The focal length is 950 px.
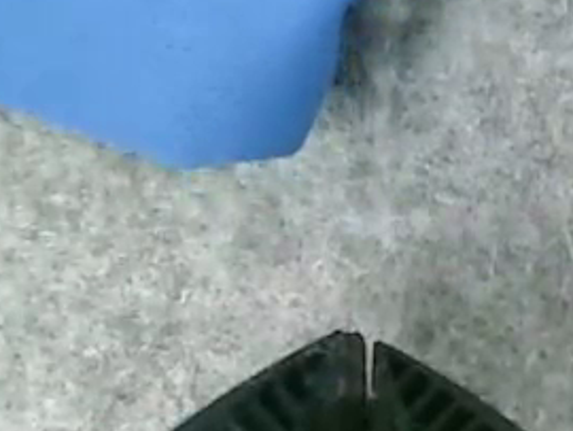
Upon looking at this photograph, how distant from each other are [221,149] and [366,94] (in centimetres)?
2.4

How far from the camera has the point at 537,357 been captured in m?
0.13

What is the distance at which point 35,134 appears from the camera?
155 mm

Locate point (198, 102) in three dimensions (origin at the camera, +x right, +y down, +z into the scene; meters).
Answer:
(-0.012, -0.015, 0.131)

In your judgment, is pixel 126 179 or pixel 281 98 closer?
pixel 281 98

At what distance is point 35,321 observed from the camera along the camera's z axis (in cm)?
15.1

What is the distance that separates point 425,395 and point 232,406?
22 mm

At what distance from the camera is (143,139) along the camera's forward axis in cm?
13.6

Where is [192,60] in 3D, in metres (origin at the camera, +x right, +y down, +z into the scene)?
(-0.012, -0.021, 0.130)

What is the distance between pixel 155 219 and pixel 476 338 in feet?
0.17

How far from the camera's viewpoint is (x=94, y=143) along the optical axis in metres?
0.15

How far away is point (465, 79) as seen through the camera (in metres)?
0.14

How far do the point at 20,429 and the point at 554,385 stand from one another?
79 millimetres

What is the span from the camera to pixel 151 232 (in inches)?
5.84

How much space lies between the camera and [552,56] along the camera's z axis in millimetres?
137

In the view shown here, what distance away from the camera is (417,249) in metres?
0.14

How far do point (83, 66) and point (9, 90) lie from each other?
0.01 m

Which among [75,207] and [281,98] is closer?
[281,98]

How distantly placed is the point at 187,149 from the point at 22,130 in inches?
1.36

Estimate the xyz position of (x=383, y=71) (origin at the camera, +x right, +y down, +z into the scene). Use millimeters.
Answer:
(14, -22, 142)
